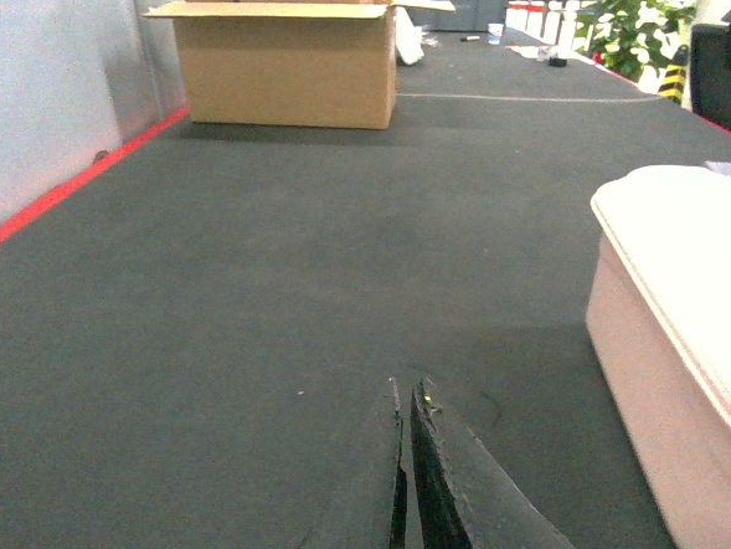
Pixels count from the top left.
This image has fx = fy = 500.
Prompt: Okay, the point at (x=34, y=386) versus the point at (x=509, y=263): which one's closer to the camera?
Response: the point at (x=34, y=386)

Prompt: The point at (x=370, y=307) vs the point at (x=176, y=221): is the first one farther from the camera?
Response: no

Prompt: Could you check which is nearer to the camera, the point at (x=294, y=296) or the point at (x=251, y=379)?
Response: the point at (x=251, y=379)

